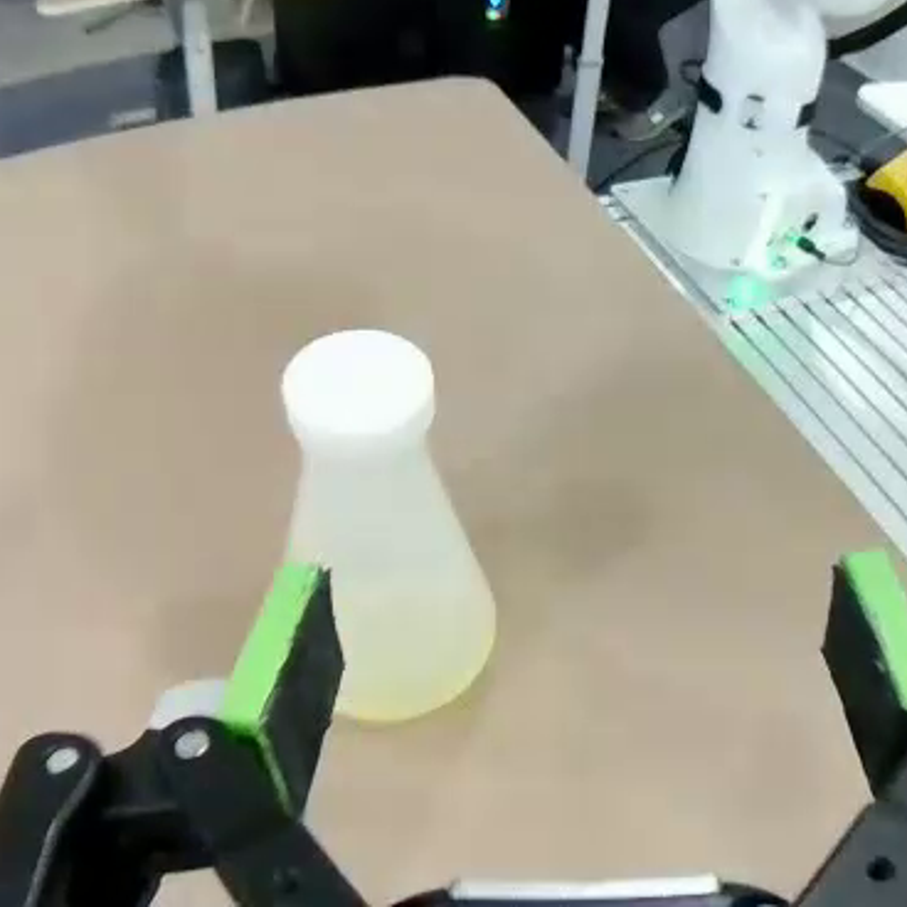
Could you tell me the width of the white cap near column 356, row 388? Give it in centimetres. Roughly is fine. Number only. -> 5
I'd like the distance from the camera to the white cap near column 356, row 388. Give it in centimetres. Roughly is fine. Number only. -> 29
